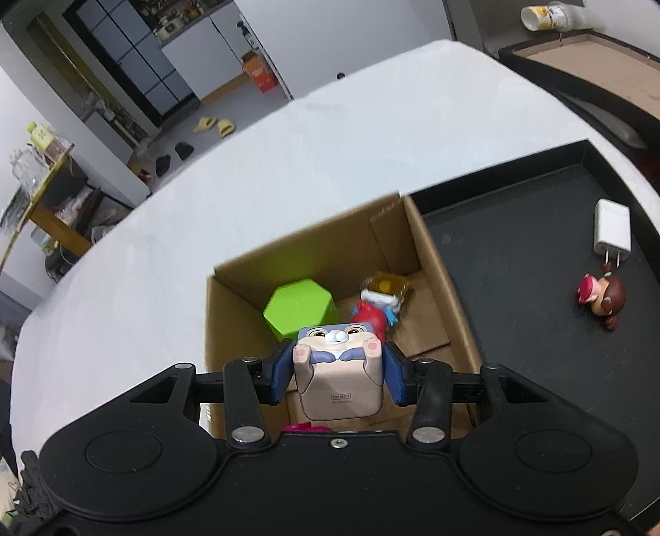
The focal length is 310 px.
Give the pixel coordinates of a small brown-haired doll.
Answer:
[602,299]

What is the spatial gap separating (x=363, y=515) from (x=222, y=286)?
0.727ft

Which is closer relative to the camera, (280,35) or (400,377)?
(400,377)

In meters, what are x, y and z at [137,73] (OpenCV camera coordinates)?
(-2.078, -2.089, 2.148)

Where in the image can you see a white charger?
(613,233)

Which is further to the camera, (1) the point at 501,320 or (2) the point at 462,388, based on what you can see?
(1) the point at 501,320

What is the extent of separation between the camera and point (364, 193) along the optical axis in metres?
0.36

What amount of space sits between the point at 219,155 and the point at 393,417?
1.923 feet

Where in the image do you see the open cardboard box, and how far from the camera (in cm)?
[429, 248], 17.0 cm

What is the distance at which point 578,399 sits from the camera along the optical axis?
17.3 centimetres

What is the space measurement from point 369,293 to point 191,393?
0.589 feet

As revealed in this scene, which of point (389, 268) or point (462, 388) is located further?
point (389, 268)

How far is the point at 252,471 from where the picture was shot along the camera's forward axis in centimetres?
4.8

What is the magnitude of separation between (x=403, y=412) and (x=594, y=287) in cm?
18.1

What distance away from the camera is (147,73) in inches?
86.31

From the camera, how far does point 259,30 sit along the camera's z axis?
106.6 cm

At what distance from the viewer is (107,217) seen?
1.41 metres

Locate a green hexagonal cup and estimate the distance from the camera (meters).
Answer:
(299, 309), 0.224 meters

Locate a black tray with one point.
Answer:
(516, 289)

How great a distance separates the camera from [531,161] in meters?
0.26

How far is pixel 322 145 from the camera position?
441 millimetres

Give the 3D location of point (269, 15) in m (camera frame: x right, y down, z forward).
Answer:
(-0.324, -1.197, 1.013)
